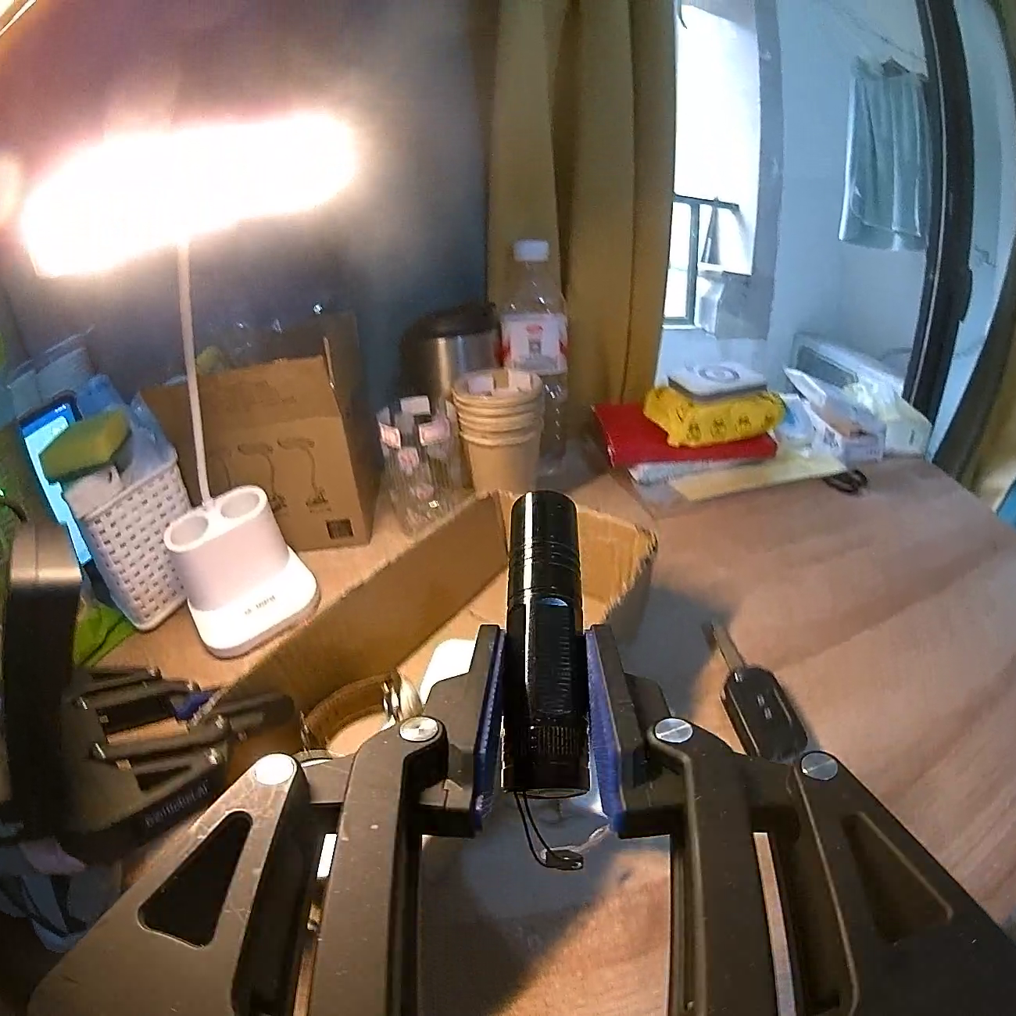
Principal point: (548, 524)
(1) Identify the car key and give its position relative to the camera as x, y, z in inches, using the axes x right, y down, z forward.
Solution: (4.7, 4.1, 9.5)
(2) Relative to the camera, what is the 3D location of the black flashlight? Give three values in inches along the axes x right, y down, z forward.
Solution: (0.0, 1.3, 4.5)
